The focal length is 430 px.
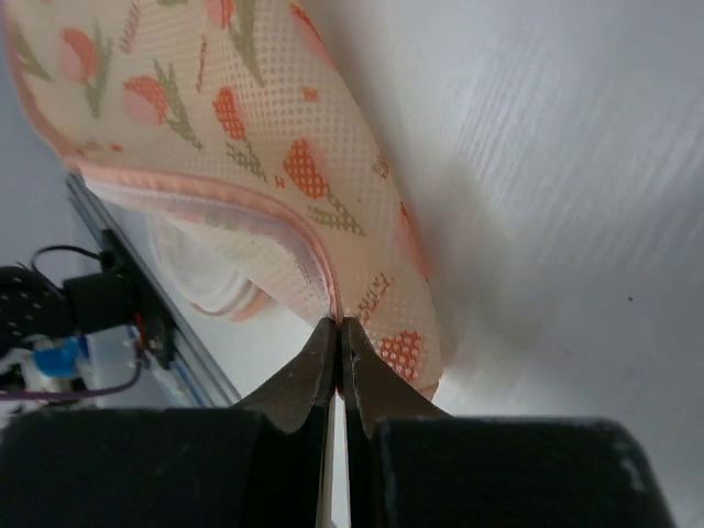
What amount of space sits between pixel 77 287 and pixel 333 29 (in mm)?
391

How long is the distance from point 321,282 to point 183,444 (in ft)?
0.408

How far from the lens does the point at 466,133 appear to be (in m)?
0.138

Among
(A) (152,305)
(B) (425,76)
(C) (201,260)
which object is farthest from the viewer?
(A) (152,305)

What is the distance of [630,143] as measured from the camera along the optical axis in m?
0.105

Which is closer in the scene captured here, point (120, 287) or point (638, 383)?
point (638, 383)

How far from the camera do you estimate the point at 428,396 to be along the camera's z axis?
16.1 cm

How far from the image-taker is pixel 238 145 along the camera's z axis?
180 mm

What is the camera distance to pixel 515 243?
0.440ft

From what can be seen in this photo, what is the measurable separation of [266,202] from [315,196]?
0.018m

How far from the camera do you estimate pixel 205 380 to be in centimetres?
38.2

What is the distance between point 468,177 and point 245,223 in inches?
3.24

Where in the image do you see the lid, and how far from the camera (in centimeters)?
(201, 266), 29.2 centimeters

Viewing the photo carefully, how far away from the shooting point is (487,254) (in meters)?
0.142

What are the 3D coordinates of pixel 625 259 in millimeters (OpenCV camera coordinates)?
(72, -2, 112)

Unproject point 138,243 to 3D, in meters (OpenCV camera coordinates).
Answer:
(-0.224, -0.025, 0.449)

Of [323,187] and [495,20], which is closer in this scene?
[495,20]

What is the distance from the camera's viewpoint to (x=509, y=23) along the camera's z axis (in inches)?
4.74
